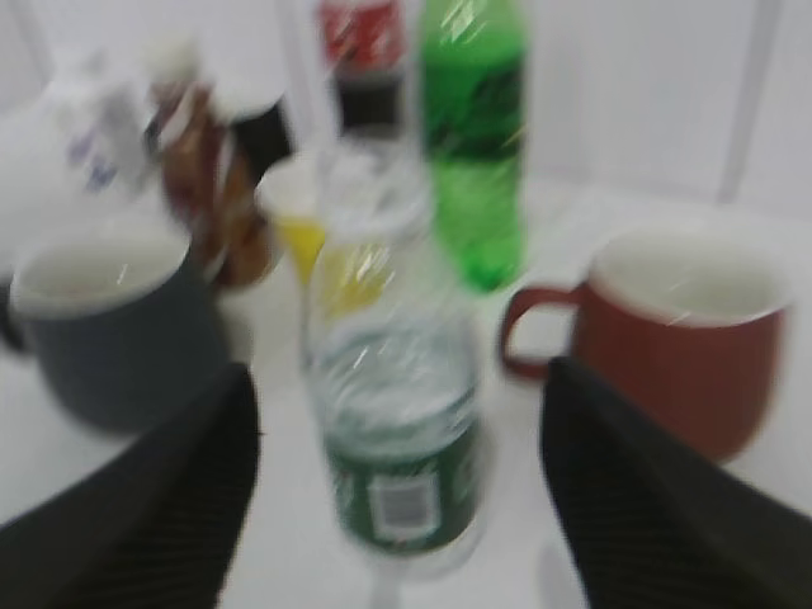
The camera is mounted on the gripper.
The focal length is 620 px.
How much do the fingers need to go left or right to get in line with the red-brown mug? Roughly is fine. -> 10 centimeters right
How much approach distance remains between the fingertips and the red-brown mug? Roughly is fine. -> 8 centimeters
